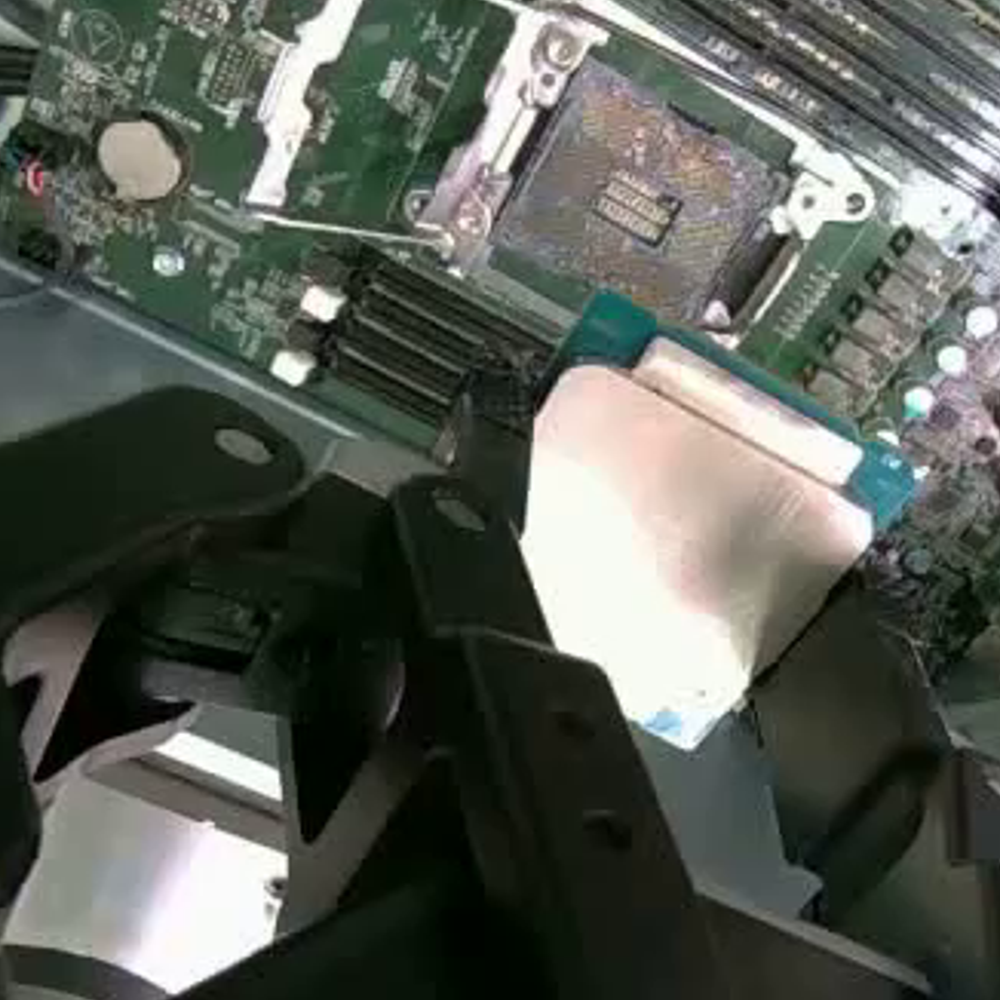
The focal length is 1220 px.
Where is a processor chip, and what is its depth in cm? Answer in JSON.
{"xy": [633, 200], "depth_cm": 30.3}
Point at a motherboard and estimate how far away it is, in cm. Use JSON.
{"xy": [961, 151], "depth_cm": 29.7}
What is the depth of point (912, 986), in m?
0.092
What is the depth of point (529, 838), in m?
0.073
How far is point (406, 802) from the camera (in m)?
0.089
